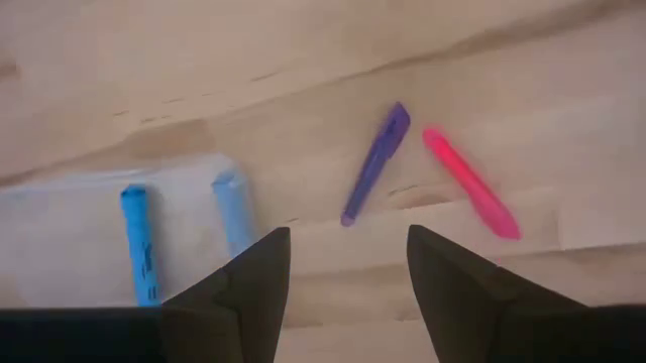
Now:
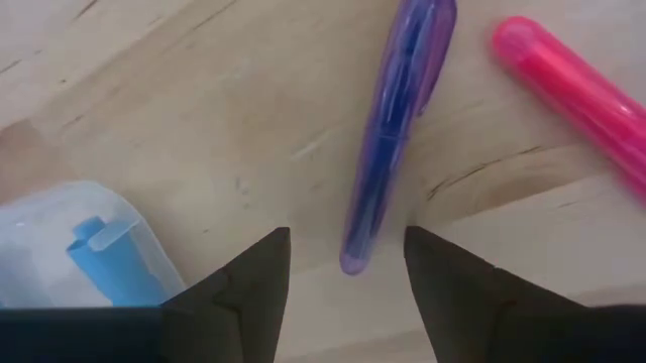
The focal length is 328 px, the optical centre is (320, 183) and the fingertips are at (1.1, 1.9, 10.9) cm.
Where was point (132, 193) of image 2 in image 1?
[244, 164]
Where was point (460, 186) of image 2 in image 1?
[403, 193]
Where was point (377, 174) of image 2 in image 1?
[366, 179]
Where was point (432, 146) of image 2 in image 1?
[392, 173]
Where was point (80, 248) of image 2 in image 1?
[217, 184]
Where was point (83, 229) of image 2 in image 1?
[217, 176]
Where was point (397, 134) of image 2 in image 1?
[377, 163]
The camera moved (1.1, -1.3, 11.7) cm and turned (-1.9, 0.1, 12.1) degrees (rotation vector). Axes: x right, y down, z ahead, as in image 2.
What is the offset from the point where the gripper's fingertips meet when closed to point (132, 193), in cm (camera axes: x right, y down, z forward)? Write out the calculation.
In image 1: (244, 164)
Lens distortion: small
Corrected for the turn = (244, 164) rotated by (1.9, -0.1, -12.1) degrees = (240, 170)
Parallax in x = 240 − 132 = 108 px
Pixels from centre = 240 − 320 = -80 px
Depth = (focal length × move right − pixels from centre × move ahead) / parallax = (328 × 1.1 − (-80) × 11.7) / 108 = (360.8 − (-936)) / 108 = 1296.8 / 108 = 12.0 cm
Right of the camera = (x − centre x) × depth / focal length = (132 − 320) × 12.0 / 328 = -6.9 cm
Down from the camera = (y − centre y) × depth / focal length = (193 − 183) × 12.0 / 328 = 0.4 cm
Offset = (right, down, depth) − fingertips = (-6.9, 0.4, 12.0) − (1.1, 1.9, 10.9) = (-8.0, -1.5, 1.1) cm
Between the fingers? no
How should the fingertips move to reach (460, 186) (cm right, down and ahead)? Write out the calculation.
In image 1: (403, 193)
Lens distortion: small
Corrected for the turn = (403, 193) rotated by (1.9, -0.1, -12.1) degrees = (402, 165)
Parallax in x = 402 − 460 = -58 px
Pixels from centre = 402 − 320 = 82 px
Depth = (focal length × move right − pixels from centre × move ahead) / parallax = (328 × 1.1 − 82 × 11.7) / (-58) = (360.8 − 959.4) / (-58) = -598.6 / (-58) = 10.3 cm
Right of the camera = (x − centre x) × depth / focal length = (460 − 320) × 10.3 / 328 = 4.4 cm
Down from the camera = (y − centre y) × depth / focal length = (186 − 183) × 10.3 / 328 = 0.1 cm
Offset = (right, down, depth) − fingertips = (4.4, 0.1, 10.3) − (1.1, 1.9, 10.9) = (3.3, -1.8, -0.6) cm
Between the fingers? no
